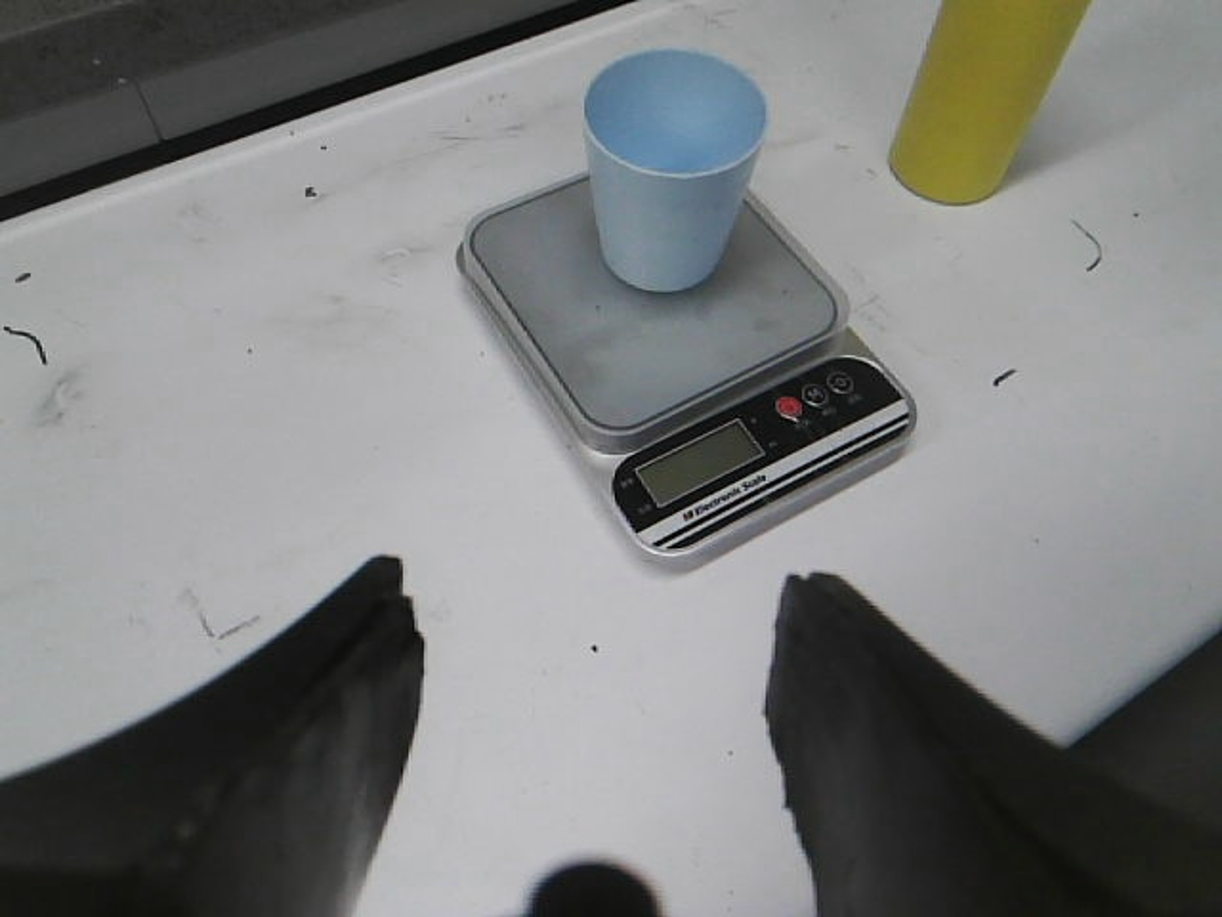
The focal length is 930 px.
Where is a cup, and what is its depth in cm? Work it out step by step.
Pixel: (676, 119)
Edges: (674, 50), (674, 291)
Apparent size = 291 - 50 = 241 px
Physical size ~ 10.1 cm
Depth = focal length * physical size / apparent size = 930 * 10.1 / 241 = 39.0 cm
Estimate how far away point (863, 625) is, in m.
0.10
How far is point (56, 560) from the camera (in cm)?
39.3
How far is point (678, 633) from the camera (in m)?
0.38
